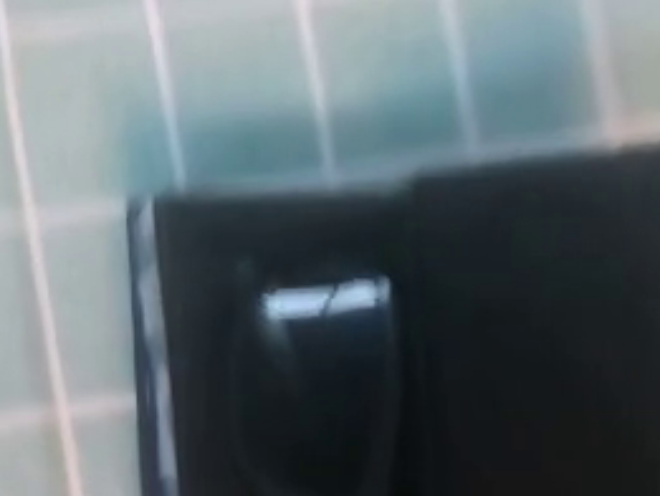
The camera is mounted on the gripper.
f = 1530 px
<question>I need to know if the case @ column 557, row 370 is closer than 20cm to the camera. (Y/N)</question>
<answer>N</answer>
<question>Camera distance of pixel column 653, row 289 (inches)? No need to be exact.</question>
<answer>Depth: 15in.</answer>
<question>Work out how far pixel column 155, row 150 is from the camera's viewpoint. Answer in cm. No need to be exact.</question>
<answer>It's about 42cm away.</answer>
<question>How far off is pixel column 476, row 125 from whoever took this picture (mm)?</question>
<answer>About 445mm from the camera.</answer>
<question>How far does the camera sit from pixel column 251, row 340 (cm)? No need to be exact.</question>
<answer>Estimated at 37cm.</answer>
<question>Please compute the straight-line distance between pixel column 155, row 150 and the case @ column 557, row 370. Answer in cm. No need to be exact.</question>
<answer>It comes to 12cm.</answer>
